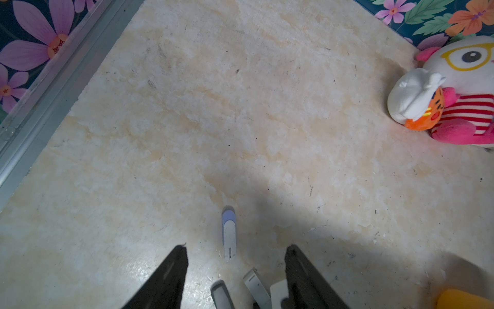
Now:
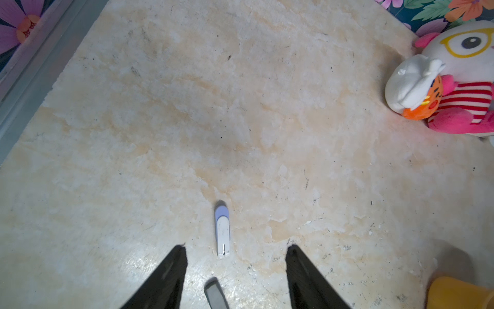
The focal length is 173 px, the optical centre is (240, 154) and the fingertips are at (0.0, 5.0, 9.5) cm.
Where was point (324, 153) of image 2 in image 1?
[328, 161]
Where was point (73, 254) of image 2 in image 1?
[90, 252]
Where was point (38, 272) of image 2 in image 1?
[58, 268]
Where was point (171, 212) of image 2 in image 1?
[181, 215]
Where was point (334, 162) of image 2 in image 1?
[338, 170]
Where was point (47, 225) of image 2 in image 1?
[68, 224]
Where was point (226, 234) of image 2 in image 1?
[233, 238]
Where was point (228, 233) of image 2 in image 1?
[234, 237]
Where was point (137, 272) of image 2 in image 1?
[148, 272]
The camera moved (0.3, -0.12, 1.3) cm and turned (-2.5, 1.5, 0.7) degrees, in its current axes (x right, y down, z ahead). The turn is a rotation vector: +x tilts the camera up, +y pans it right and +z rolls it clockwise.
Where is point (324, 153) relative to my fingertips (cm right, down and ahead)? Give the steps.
Same point in image 1: (328, 161)
Lens distortion: small
Without the rotation = (328, 161) rotated by (2.5, -1.5, -0.7) degrees = (322, 152)
Parallax in x = 322 - 324 = -2 px, too small to triangulate
Depth ≈ 28.0 cm
Right of the camera = (x - centre x) * depth / focal length = (324 - 240) * 28.0 / 173 = 13.6 cm
Down from the camera = (y - centre y) * depth / focal length = (153 - 154) * 28.0 / 173 = -0.2 cm
From the fingertips = (right, down, depth) - fingertips = (13.6, -0.2, 28.0) - (0.0, 5.0, 9.5) = (13.6, -5.2, 18.5) cm
If I closed now, would that point be between the fingertips? no
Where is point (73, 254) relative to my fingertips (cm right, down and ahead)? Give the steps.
Same point in image 1: (90, 252)
Lens distortion: small
Without the rotation = (90, 252) rotated by (2.5, -1.5, -0.7) degrees = (87, 246)
Parallax in x = 87 - 73 = 14 px
Pixels from centre = 87 - 240 = -153 px
Depth = (focal length * move right - pixels from centre * move ahead) / parallax = (173 * 0.3 - (-153) * 1.3) / 14 = (51.9 - (-198.9)) / 14 = 250.8 / 14 = 17.9 cm
Right of the camera ≈ -17.3 cm
Down from the camera ≈ 9.6 cm
From the fingertips = (right, down, depth) - fingertips = (-17.3, 9.6, 17.9) - (0.0, 5.0, 9.5) = (-17.3, 4.6, 8.4) cm
If I closed now, would that point be between the fingertips? no
